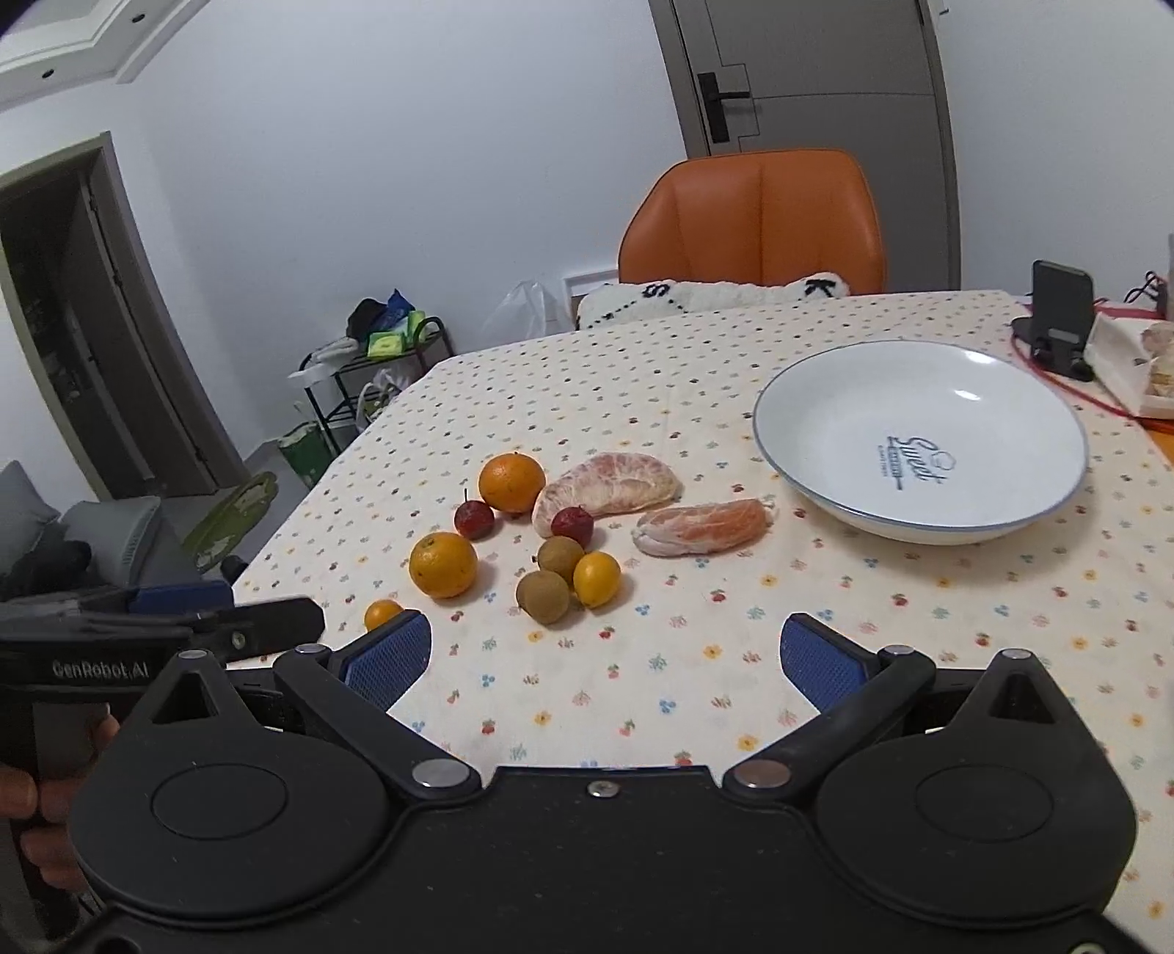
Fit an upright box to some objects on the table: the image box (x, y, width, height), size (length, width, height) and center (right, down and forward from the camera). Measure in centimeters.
1. brown kiwi fruit: [516, 569, 54, 56]; [2.5, 1.7, 2.2]; [-2.1, 6.2, 26.9] cm
2. orange fruit: [573, 552, 48, 56]; [2.5, 1.8, 2.0]; [0.6, 5.3, 27.0] cm

